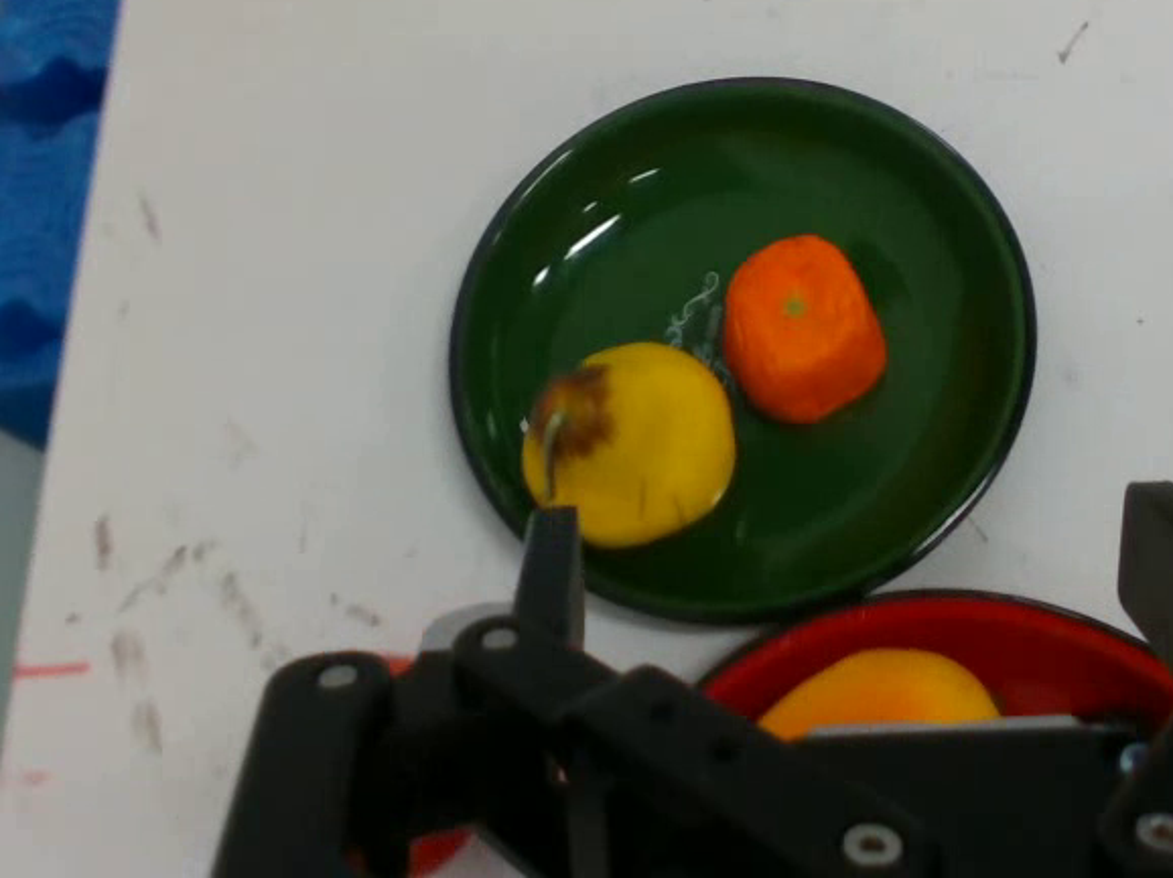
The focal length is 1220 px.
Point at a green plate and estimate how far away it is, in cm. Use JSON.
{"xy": [914, 169], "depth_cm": 49.5}
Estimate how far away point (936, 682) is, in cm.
38.8
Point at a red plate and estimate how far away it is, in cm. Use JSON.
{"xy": [1056, 639], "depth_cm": 39.9}
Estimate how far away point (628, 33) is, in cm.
57.1
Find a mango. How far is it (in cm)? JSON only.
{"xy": [883, 692], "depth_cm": 38.7}
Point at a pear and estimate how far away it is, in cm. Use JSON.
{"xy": [634, 443], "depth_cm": 41.4}
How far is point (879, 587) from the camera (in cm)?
44.0
